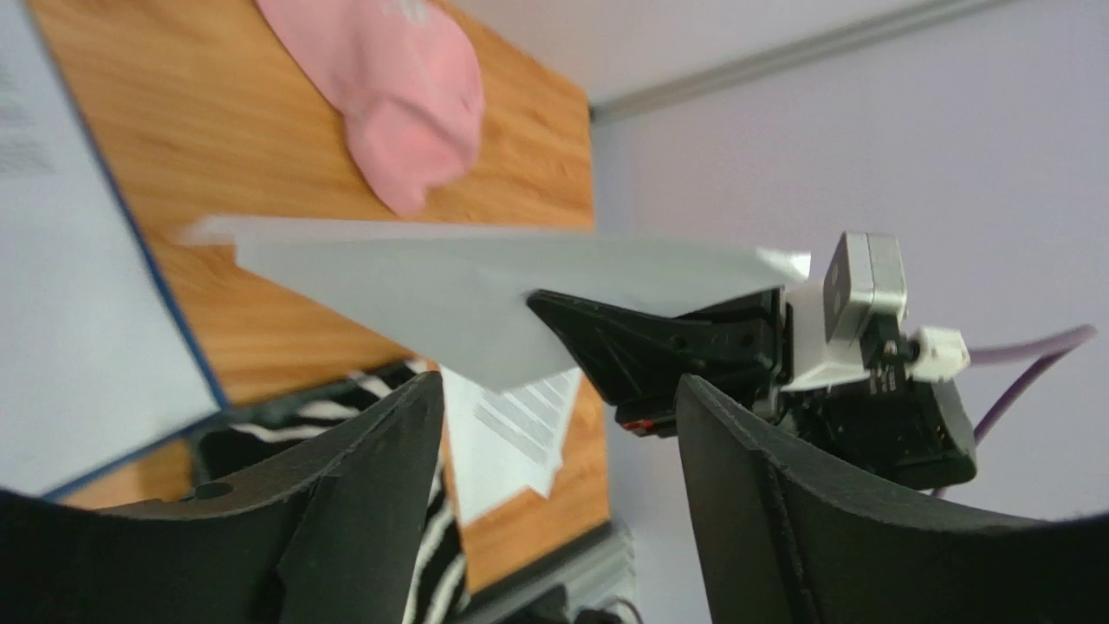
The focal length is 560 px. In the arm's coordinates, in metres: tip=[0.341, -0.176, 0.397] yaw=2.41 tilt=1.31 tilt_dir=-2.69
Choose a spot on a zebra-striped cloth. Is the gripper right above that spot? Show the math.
Zebra-striped cloth: pixel (267, 427)
Spot straight below the gripper: (85, 417)
Gap right in the image: about 0.110 m
Gap up in the image: about -0.002 m
Image right, in the arm's axes = (cos(yaw), sin(yaw)) = (cos(2.41), sin(2.41)) = (-0.744, 0.668)
Image up, in the arm's axes = (-sin(yaw), cos(yaw)) = (-0.668, -0.744)
Move = gap right * image right + gap up * image up = 0.110 * (-0.744, 0.668) + (-0.002) * (-0.668, -0.744) = (-0.081, 0.075) m
Goal = tip + move = (0.341, -0.176) + (-0.081, 0.075) = (0.260, -0.101) m
Distance to move = sqrt((-0.081)^2 + 0.075^2) = 0.110 m
Lined up (within 0.02 m)? 0.110 >= 0.02, so no
